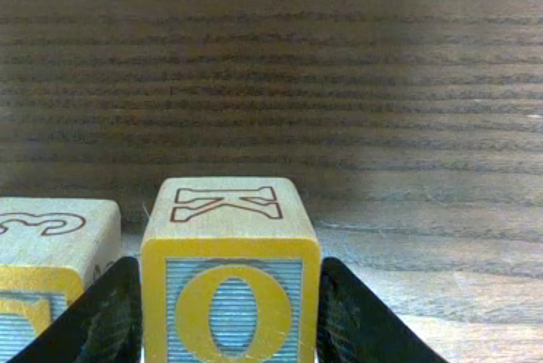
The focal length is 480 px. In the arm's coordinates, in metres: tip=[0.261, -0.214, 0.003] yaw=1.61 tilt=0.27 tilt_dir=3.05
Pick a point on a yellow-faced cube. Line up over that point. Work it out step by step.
Yellow-faced cube: at (230, 247)
Going straight down, the gripper lands at: (217, 286)
Error right in the picture ≈ 0.002 m
Error up in the picture ≈ 0.016 m
Picture right, in the arm's axes = (cos(yaw), sin(yaw)) = (cos(1.61), sin(1.61)) = (-0.039, 0.999)
Picture up, in the arm's axes = (-sin(yaw), cos(yaw)) = (-0.999, -0.039)
Move = error right · picture right + error up · picture up = 0.002 · (-0.039, 0.999) + 0.016 · (-0.999, -0.039) = (-0.016, 0.001) m
Target = tip + move = (0.261, -0.214) + (-0.016, 0.001) = (0.245, -0.213) m
Length of the move = √((-0.016)² + 0.001²) = 0.016 m
Lined up to begin with (within 0.02 m)? 0.016 < 0.02, so yes
